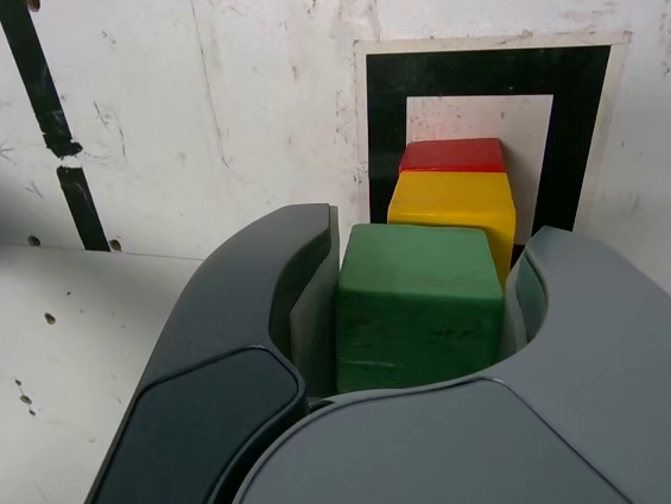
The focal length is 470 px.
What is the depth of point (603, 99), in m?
0.187
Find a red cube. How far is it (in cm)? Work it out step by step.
Position in the image: (451, 155)
Edge pixels: (403, 156), (502, 154)
Span in pixels = sqrt((502 - 403)**2 + (156 - 154)**2) = 99 px
True span ~ 4.0 cm
Depth = focal length * true span / span in pixels = 470 * 4.0 / 99 = 19.0 cm
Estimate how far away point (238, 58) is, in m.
0.216
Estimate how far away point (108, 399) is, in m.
0.377
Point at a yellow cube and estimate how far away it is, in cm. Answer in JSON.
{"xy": [451, 205], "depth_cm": 15.1}
